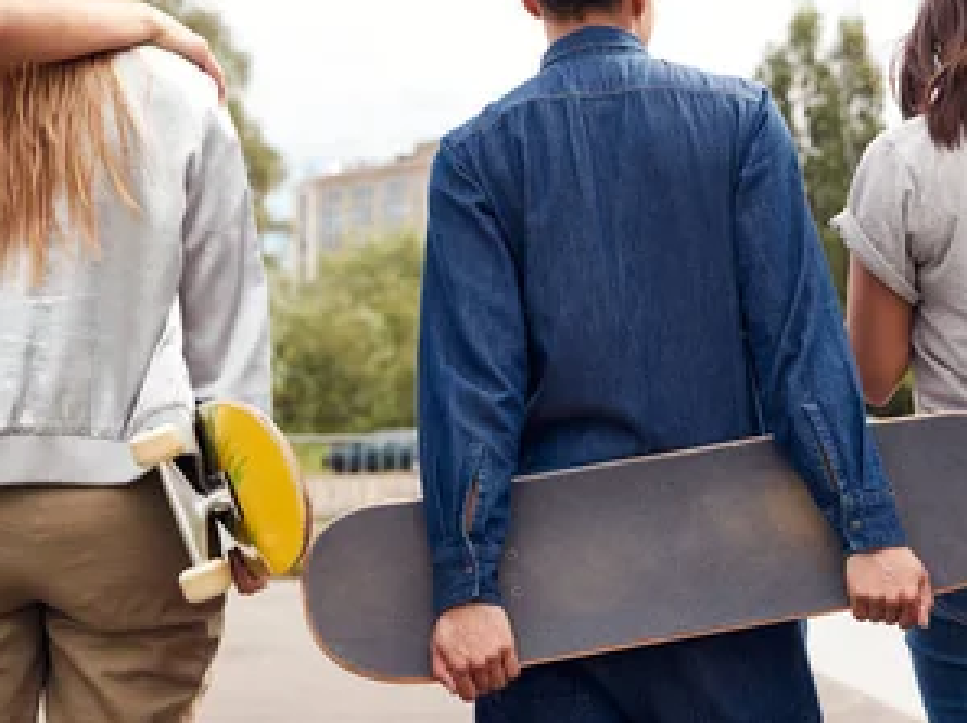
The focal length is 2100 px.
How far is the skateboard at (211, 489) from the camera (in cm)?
288.7
